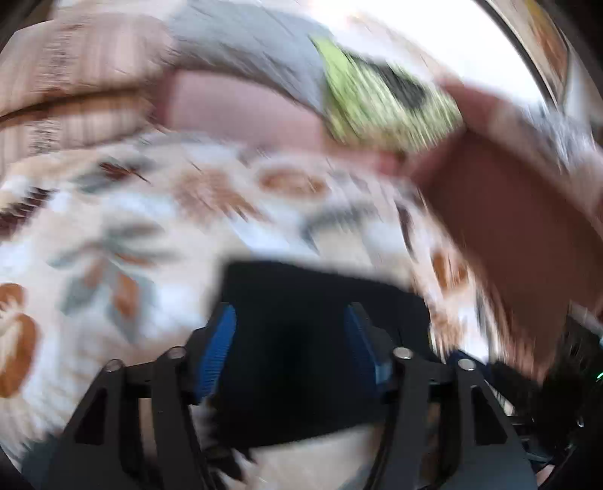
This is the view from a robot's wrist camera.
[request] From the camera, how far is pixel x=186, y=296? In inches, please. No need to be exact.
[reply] 7 inches
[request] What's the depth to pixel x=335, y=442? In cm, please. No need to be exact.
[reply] 13 centimeters
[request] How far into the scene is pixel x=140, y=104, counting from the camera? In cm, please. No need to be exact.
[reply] 34 centimeters
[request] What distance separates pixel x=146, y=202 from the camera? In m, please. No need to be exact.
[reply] 0.25 meters
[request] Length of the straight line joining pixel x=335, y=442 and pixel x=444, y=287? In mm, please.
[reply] 330 millimeters
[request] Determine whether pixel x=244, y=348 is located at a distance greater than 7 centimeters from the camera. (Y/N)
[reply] Y
